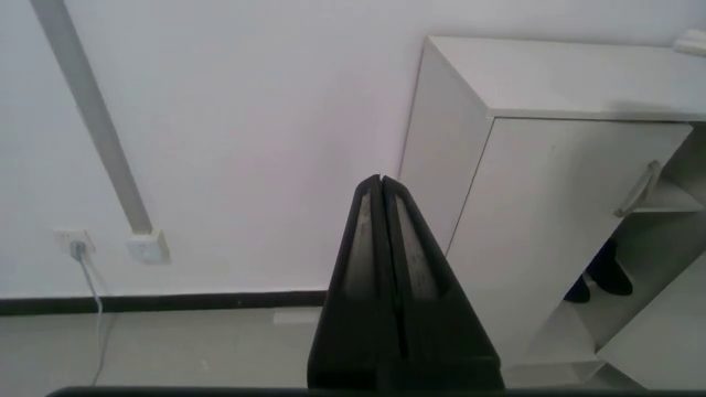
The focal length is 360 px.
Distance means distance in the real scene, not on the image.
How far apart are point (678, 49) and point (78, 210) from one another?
1324 millimetres

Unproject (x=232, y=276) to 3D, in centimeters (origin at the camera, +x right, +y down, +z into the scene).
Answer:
(-34.3, 21.2, 104.1)

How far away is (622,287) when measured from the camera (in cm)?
82.5

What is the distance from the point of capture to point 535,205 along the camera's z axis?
1.706 ft

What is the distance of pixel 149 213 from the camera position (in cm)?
86.5

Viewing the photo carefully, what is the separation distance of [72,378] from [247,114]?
845mm

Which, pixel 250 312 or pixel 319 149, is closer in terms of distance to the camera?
pixel 319 149

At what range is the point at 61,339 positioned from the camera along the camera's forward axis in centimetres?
102.3

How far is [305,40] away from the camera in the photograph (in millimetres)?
648

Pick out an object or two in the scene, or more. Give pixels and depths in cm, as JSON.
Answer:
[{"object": "cabinet", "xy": [519, 76], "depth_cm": 50.4}]

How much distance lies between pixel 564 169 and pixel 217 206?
0.723 m

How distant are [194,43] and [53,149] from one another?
391 mm

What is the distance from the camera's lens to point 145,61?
64.6cm

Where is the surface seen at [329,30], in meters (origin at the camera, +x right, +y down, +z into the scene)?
(-0.039, -0.306, 0.641)

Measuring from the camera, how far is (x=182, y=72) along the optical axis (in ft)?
2.177

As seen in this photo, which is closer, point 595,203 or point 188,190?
point 595,203

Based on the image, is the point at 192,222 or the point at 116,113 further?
the point at 192,222

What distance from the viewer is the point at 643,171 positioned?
1.649 feet
